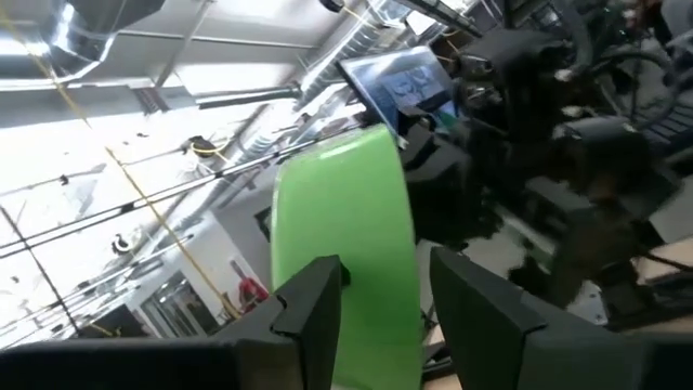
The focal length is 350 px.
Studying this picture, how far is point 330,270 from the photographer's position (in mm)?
88

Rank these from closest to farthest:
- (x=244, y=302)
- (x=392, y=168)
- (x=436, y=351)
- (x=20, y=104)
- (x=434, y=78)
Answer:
(x=392, y=168) < (x=436, y=351) < (x=434, y=78) < (x=20, y=104) < (x=244, y=302)

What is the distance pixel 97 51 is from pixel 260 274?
3.833 meters

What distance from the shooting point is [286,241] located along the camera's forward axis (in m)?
0.116

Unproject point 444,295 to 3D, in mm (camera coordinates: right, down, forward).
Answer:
(25, 25, 92)

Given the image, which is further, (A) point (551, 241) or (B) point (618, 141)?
(B) point (618, 141)

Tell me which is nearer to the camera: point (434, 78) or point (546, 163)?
point (546, 163)

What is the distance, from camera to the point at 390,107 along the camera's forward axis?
985 mm

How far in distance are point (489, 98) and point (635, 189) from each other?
0.397 ft

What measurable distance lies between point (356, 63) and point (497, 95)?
2.718ft

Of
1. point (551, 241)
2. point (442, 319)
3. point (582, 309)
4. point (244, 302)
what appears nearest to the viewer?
point (442, 319)

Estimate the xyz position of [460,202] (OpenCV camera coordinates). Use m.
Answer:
(0.063, 0.002, 0.199)

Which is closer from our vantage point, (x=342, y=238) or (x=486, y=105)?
(x=342, y=238)

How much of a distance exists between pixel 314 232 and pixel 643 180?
23.2 centimetres

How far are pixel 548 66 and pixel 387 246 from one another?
14.3cm

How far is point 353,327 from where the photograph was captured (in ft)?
0.368

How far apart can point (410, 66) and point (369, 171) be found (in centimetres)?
116.2

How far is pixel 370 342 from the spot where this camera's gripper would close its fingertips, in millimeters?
28

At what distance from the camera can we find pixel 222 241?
5.534 meters

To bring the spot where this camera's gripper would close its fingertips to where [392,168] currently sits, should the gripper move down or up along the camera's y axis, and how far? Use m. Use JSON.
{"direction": "up", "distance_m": 0.029}

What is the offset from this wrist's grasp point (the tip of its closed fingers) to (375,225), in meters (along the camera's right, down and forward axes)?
(-0.002, -0.010, 0.002)

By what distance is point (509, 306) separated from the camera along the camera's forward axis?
67 millimetres

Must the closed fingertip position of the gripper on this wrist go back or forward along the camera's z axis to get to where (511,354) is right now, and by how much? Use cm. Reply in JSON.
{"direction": "back", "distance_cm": 4.8}

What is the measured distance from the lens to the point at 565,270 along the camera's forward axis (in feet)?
0.518

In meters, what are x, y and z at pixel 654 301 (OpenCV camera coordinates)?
(0.404, 0.137, 0.459)

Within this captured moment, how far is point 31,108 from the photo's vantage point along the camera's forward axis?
8.993 feet

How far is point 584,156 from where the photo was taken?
0.688 feet
